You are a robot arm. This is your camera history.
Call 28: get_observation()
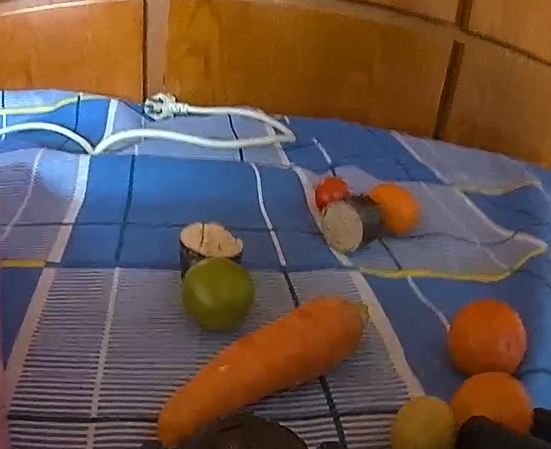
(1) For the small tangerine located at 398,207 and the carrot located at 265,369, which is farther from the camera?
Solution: The small tangerine.
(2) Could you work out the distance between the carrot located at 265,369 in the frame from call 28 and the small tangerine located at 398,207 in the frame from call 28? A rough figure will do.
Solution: 189 millimeters.
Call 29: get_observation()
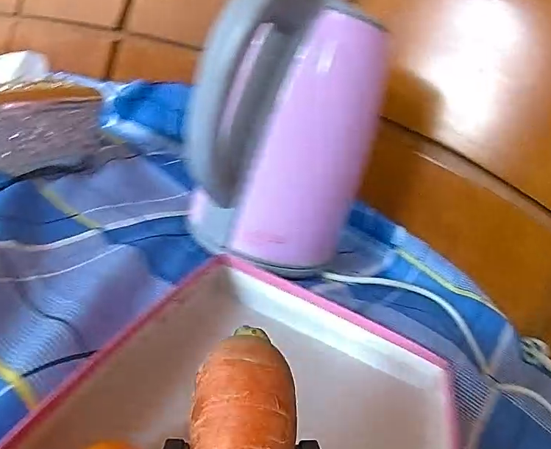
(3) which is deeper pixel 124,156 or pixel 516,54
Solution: Pixel 124,156.
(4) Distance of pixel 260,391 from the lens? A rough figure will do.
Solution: 110 millimeters.
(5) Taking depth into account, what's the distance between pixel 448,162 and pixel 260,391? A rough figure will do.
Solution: 473 millimeters.
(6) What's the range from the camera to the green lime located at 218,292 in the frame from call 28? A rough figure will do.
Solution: 192 millimeters.
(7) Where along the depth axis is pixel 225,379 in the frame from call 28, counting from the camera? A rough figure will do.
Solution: 152 millimeters.
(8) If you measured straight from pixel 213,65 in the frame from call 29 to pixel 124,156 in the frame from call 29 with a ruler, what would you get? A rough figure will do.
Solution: 290 millimeters.
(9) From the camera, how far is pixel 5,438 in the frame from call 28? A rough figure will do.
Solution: 122 millimeters.
